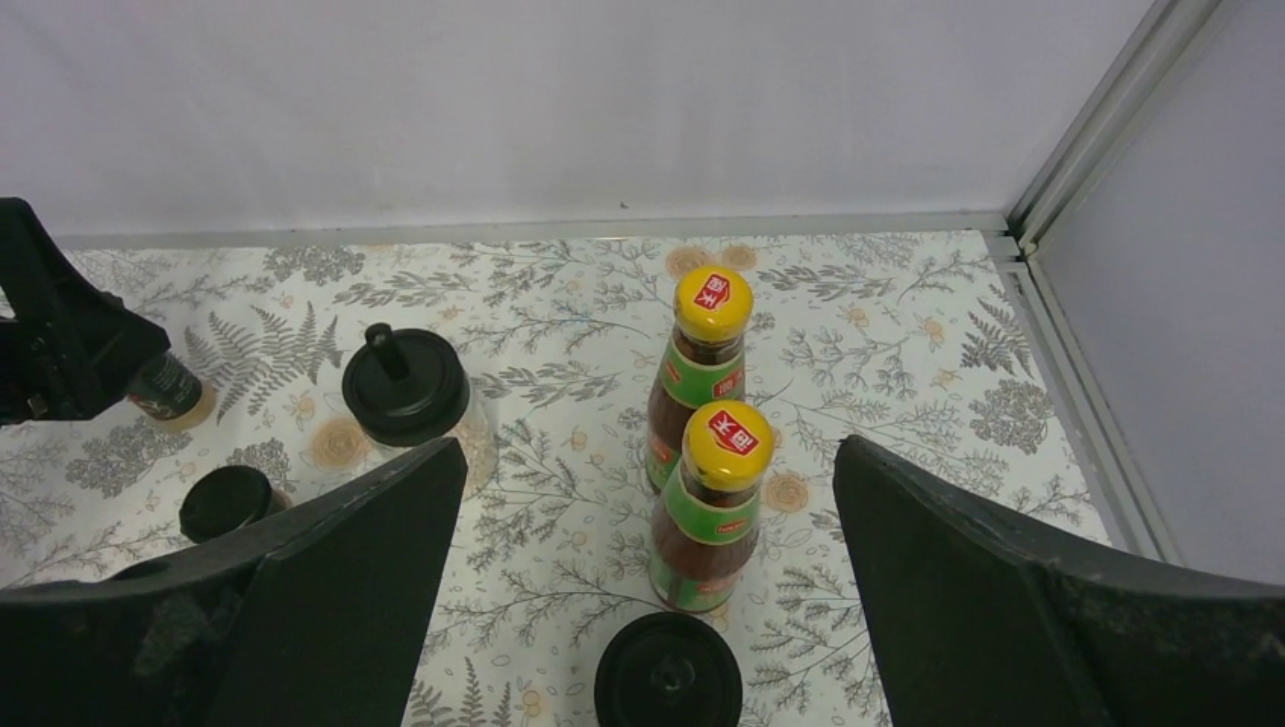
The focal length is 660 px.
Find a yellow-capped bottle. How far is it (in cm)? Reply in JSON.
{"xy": [702, 364], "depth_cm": 29.3}
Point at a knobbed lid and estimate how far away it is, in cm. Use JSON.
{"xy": [667, 682], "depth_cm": 26.0}
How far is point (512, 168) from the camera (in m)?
0.521
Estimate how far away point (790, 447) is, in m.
0.448
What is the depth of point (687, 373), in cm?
30.1
